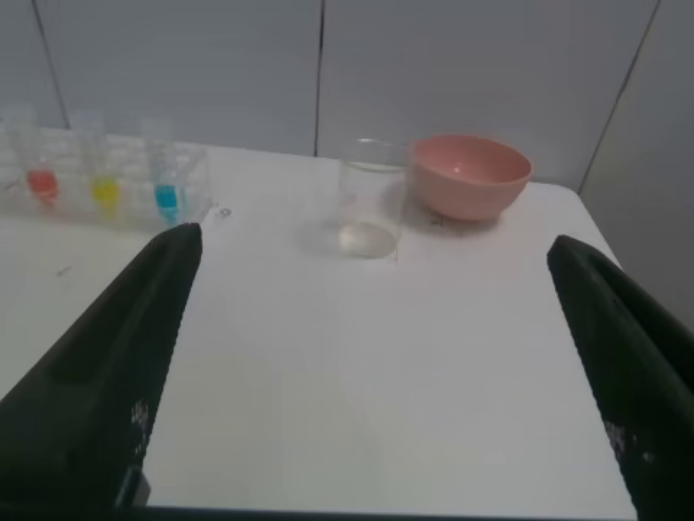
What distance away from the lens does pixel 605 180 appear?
699 mm

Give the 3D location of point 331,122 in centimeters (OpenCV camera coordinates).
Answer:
(-2.3, -20.0, 68.2)

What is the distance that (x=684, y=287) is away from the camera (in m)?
0.793

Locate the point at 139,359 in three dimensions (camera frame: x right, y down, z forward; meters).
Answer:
(-0.038, 0.018, 0.084)

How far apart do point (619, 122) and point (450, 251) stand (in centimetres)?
33.3

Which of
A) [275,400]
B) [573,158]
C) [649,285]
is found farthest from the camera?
[649,285]

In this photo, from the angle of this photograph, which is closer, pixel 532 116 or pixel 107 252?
pixel 107 252

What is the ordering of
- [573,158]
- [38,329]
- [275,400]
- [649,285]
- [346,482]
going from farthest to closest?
1. [649,285]
2. [573,158]
3. [38,329]
4. [275,400]
5. [346,482]

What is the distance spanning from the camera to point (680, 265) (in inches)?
30.34

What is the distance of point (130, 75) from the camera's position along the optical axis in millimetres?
671

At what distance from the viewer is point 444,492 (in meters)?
0.312

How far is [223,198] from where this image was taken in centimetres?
58.9

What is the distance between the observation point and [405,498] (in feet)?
1.005

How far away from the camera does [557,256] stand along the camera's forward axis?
0.116 meters

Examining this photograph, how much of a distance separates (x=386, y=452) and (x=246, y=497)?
10.0 centimetres

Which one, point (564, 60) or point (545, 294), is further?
point (564, 60)

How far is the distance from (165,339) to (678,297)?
0.934 m

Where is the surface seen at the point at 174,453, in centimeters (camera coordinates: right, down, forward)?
(-11.9, 13.3, 31.8)

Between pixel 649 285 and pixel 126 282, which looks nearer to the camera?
pixel 126 282

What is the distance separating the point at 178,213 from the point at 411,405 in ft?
1.061

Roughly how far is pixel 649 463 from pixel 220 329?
1.220 feet

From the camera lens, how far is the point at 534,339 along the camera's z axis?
1.425 feet
